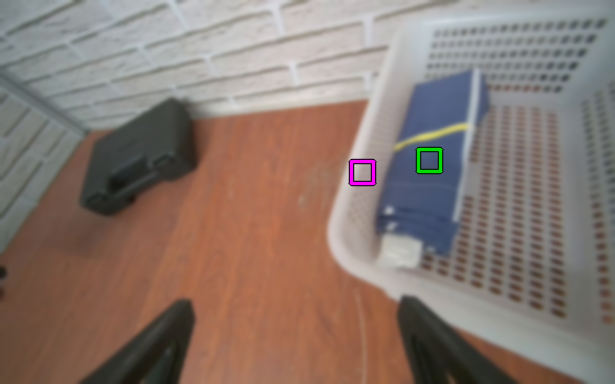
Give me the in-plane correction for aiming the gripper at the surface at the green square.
Roughly 15.2 cm to the right and 0.4 cm up.

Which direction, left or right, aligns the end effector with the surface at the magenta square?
For the surface at the magenta square, it's right.

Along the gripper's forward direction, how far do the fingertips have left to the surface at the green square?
Approx. 18.2 cm.

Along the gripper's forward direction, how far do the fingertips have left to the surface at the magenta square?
16.0 cm forward.

